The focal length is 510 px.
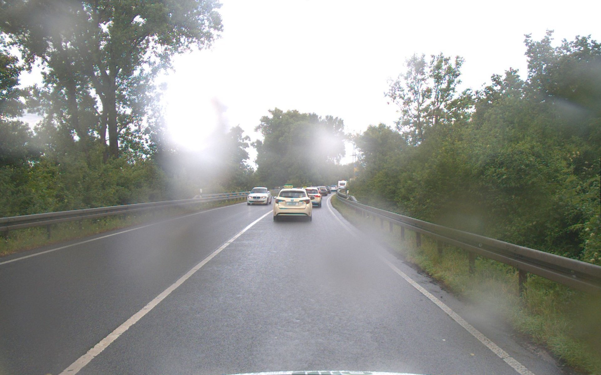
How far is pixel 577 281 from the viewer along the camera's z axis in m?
5.34

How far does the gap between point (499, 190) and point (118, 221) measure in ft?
48.7

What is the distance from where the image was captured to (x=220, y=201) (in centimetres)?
4186

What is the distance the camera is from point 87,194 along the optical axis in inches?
812

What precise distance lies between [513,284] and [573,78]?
26.7 feet

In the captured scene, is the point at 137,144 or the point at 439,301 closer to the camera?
the point at 439,301

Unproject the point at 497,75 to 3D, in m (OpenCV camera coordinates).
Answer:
(7.81, -4.23, 20.55)

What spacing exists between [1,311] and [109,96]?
130ft

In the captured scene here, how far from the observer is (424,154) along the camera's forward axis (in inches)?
927

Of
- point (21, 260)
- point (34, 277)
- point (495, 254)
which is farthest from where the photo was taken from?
point (21, 260)

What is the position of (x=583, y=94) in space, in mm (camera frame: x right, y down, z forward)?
(7115, -2184, 12914)

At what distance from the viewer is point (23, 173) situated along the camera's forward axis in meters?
17.9

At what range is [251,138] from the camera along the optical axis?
6032 cm

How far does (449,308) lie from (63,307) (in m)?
4.89

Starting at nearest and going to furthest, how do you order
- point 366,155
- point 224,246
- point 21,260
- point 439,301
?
point 439,301 → point 21,260 → point 224,246 → point 366,155

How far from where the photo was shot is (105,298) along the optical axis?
22.8 feet

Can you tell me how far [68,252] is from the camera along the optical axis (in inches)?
452

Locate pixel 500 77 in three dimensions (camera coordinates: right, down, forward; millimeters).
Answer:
(8015, -4207, 20712)

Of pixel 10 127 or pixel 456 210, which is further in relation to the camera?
pixel 10 127

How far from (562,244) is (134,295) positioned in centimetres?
742

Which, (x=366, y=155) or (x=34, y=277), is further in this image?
(x=366, y=155)

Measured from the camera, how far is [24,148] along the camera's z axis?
18497mm

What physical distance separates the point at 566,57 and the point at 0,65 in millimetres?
18086
